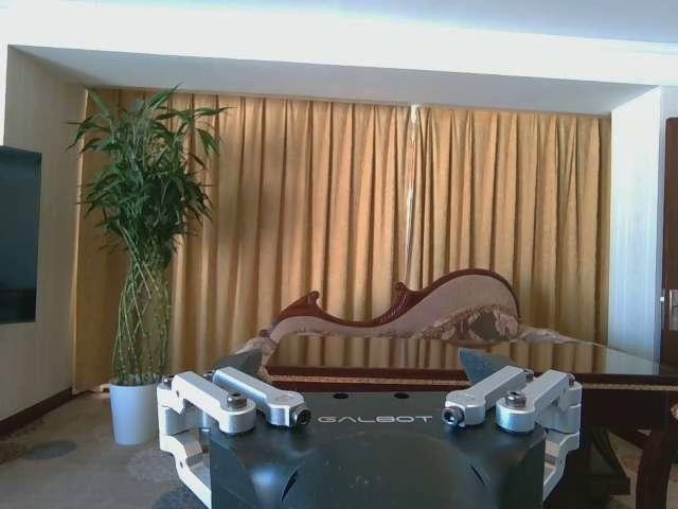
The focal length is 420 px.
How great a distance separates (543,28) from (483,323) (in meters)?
1.770

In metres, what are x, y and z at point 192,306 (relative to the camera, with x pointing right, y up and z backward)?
(-1.136, -0.359, -3.193)

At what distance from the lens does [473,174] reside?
3373mm

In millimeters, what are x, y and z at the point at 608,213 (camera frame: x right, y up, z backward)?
(2171, 377, -3355)

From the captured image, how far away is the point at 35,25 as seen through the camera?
236.6 cm

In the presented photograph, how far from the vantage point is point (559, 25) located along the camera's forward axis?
2.393 meters

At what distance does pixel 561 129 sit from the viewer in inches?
134.29

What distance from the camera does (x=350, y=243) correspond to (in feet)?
10.784

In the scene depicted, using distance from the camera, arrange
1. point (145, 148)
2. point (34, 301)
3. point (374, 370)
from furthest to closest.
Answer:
point (145, 148) → point (34, 301) → point (374, 370)

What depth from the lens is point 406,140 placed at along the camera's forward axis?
3.300 m

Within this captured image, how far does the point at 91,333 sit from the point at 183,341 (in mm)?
686

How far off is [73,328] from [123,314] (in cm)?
101.1

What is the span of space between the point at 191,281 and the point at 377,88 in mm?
1969

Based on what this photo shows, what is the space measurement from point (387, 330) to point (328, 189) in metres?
1.250

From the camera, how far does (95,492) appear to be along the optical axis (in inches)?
74.92

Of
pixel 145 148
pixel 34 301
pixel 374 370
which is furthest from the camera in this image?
pixel 145 148

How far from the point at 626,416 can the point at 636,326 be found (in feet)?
6.299

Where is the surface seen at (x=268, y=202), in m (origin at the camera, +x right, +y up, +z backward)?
(-0.559, 0.451, -3.245)

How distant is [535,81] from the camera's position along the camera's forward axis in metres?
2.581

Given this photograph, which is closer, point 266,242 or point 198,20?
point 198,20

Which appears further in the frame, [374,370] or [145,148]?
[145,148]

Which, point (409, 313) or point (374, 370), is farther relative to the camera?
point (409, 313)

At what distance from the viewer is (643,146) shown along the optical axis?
2.677 metres
